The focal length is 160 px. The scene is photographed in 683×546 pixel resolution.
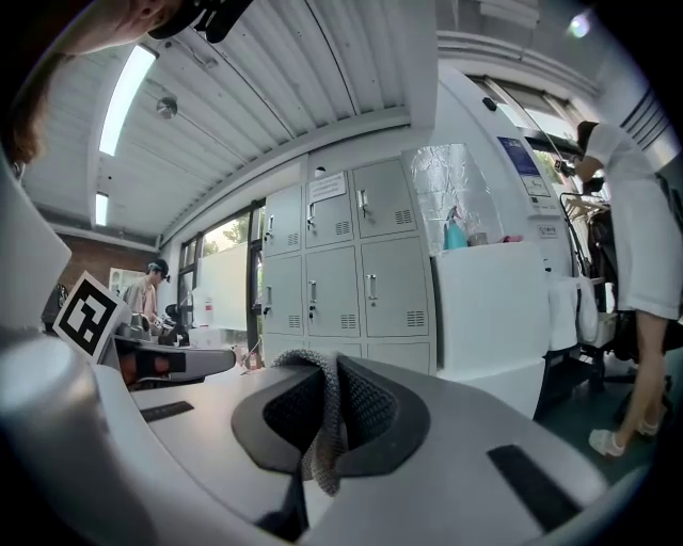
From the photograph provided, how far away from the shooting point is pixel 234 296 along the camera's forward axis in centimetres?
198.5

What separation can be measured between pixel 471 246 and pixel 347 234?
0.55 meters

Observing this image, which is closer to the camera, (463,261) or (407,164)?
(463,261)

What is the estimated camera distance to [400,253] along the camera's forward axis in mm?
680

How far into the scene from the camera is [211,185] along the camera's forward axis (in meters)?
1.89

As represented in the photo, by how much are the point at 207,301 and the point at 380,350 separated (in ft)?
6.28

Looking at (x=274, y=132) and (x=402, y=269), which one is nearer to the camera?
(x=402, y=269)

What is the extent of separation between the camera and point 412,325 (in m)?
0.62

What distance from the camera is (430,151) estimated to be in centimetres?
76.7

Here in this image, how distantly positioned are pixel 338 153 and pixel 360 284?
1500mm

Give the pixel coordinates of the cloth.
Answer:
(319, 443)

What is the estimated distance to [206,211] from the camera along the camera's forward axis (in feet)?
6.87

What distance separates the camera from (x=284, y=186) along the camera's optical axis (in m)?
1.86

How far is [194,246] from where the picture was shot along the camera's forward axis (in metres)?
2.60

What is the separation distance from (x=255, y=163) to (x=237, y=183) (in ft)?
1.26

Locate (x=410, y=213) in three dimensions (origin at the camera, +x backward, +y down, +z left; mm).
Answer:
(-689, -292, -322)

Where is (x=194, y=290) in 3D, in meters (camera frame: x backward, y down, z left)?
(-1.524, 0.165, 1.724)

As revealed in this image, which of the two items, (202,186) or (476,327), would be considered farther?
(202,186)
